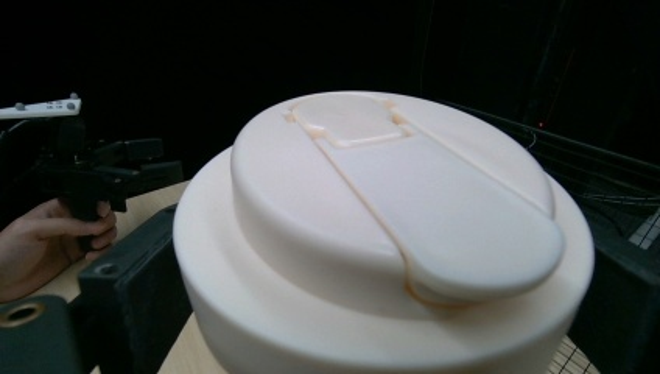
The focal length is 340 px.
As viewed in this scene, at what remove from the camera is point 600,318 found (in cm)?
7.0

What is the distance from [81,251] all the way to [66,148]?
0.420 ft

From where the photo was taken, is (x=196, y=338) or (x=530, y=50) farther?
(x=530, y=50)

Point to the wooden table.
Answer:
(147, 200)

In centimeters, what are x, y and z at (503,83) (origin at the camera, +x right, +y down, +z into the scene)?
(76.9, -45.6, 148.7)

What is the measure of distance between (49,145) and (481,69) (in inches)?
62.75

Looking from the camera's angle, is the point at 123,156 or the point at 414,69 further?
the point at 414,69

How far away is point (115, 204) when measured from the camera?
0.37 metres

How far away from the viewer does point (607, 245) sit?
0.229 ft

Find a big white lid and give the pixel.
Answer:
[382, 234]

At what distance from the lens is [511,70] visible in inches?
56.88

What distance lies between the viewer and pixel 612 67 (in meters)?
1.35

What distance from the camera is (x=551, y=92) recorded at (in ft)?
5.85

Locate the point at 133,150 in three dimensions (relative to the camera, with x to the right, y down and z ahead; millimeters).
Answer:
(-241, -45, 413)

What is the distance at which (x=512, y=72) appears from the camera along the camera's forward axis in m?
1.44

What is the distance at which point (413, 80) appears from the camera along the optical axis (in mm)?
1608

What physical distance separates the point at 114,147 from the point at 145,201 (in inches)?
4.76

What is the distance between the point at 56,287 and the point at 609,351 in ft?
1.50
